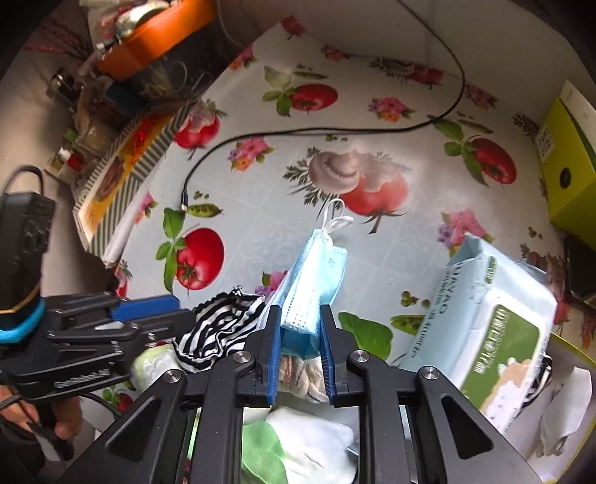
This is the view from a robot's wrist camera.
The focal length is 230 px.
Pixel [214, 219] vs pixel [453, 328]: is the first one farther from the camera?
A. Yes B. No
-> A
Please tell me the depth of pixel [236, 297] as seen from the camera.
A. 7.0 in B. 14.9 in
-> A
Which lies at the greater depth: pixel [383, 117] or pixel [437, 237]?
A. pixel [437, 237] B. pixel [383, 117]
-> B
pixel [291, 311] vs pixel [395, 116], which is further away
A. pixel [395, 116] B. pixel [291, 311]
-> A
